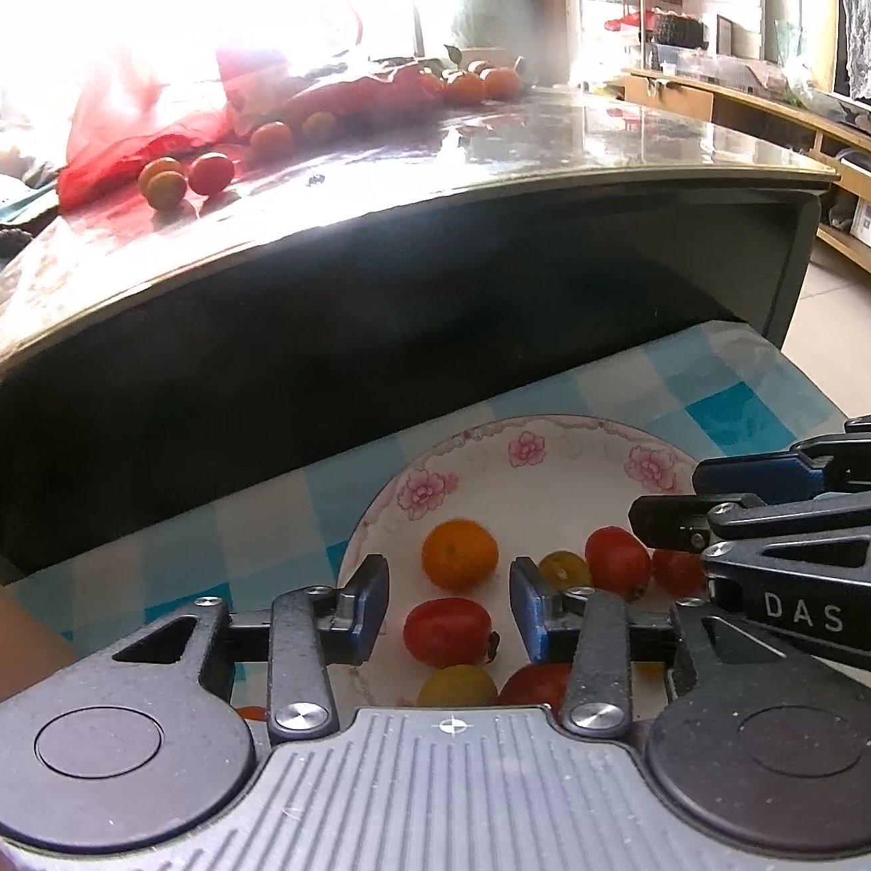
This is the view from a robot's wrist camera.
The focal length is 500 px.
**What does the orange fruit measure across?**
1.3 in

**the depth at the red tomato?**
7.1 in

**In this image, which is closer: the orange fruit or the red bag?**
The orange fruit

